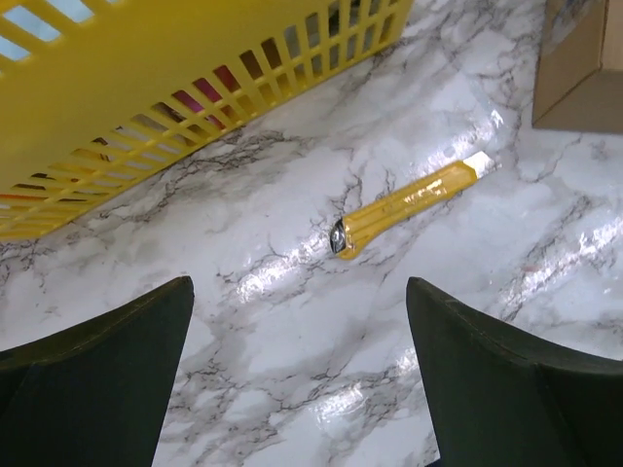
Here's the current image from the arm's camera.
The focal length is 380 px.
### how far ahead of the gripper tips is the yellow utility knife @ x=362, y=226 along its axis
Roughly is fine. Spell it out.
One hundred twenty-two millimetres.

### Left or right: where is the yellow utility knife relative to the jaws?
Right.

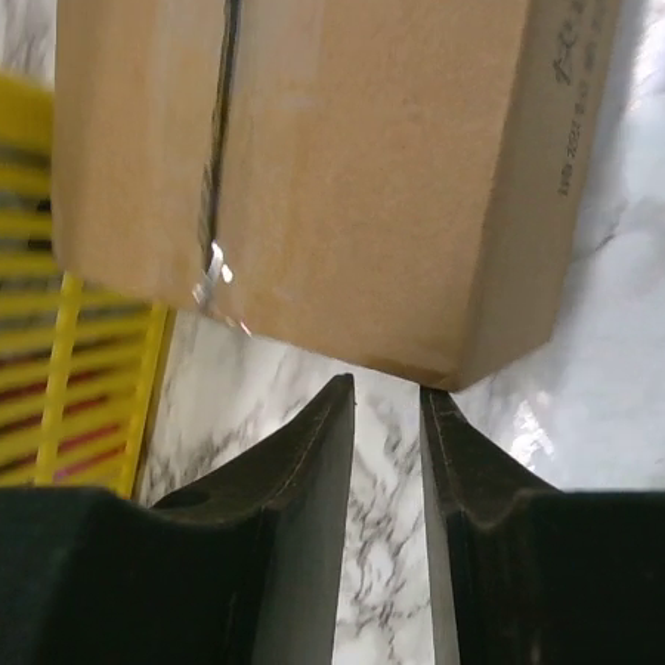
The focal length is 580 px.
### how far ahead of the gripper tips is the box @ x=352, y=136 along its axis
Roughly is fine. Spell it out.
Thirty-six millimetres.

